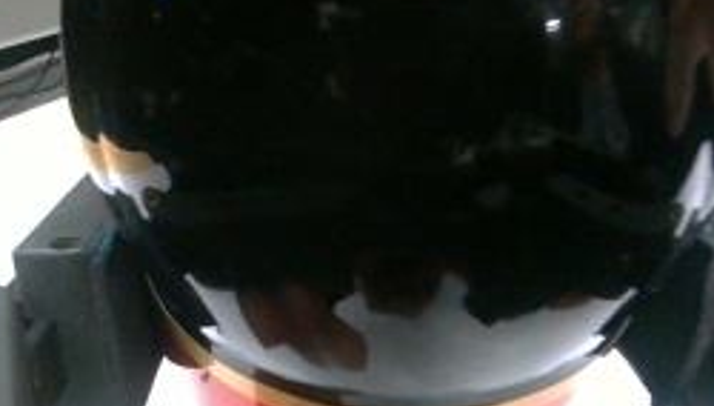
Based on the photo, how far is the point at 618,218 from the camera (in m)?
0.065

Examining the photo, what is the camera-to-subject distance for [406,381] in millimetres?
75

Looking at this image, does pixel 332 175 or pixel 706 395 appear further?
pixel 706 395

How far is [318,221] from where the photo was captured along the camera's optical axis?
62 millimetres

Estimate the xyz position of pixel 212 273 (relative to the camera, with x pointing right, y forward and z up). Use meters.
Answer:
(-0.016, 0.069, -0.008)

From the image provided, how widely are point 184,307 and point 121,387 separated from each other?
16 millimetres

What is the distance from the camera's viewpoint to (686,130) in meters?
0.063

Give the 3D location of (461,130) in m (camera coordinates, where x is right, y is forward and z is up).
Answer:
(0.009, 0.057, 0.007)

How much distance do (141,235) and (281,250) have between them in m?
0.019

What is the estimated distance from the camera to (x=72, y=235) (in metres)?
0.080

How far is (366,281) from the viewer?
65 mm

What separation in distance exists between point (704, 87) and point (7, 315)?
0.260 ft

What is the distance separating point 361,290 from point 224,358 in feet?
0.086

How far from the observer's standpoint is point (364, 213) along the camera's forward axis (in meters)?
0.061

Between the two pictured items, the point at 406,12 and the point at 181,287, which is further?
the point at 181,287

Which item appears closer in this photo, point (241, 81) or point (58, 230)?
point (241, 81)

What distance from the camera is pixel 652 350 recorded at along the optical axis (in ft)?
0.306

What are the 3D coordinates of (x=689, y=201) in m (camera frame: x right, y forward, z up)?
(0.036, 0.068, 0.000)

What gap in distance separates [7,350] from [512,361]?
0.188ft

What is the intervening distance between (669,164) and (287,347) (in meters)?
0.046

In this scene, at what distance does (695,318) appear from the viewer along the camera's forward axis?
0.085 metres
